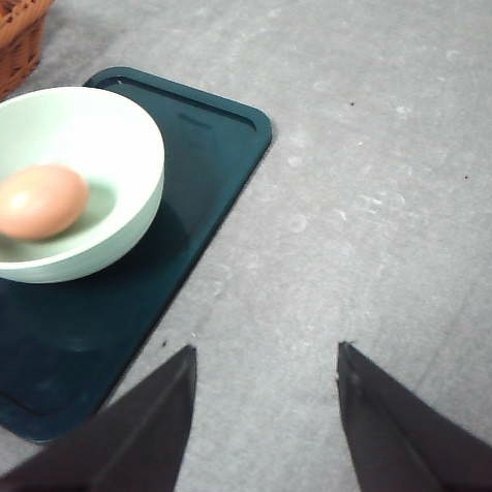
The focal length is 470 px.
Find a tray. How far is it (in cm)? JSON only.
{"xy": [34, 356], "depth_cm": 26.6}
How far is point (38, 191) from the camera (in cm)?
26.9
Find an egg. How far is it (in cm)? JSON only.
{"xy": [39, 201], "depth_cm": 26.9}
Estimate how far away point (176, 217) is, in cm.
31.6
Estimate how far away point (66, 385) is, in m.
0.26
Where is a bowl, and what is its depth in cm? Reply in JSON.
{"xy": [94, 131], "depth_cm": 30.8}
